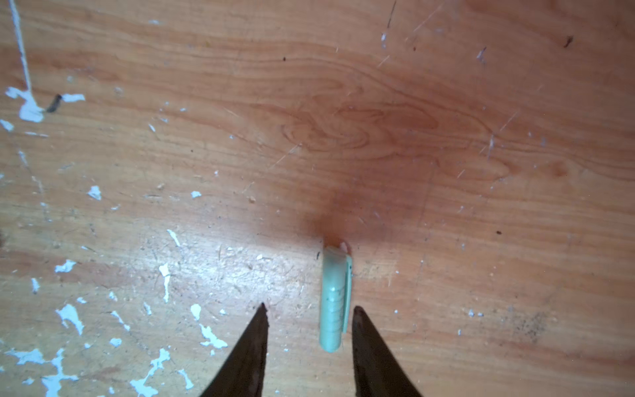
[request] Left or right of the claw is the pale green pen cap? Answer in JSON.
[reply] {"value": "right"}
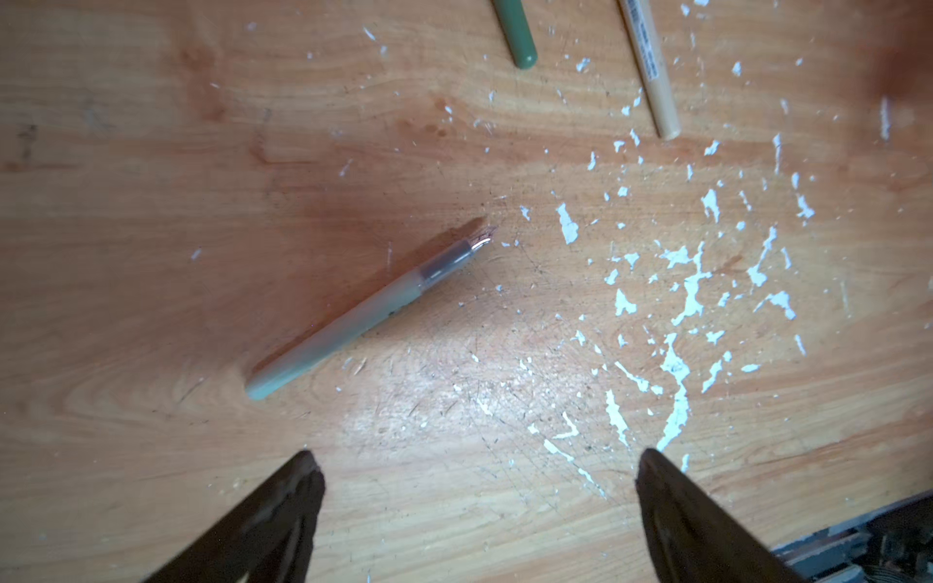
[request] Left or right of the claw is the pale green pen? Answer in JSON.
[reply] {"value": "left"}
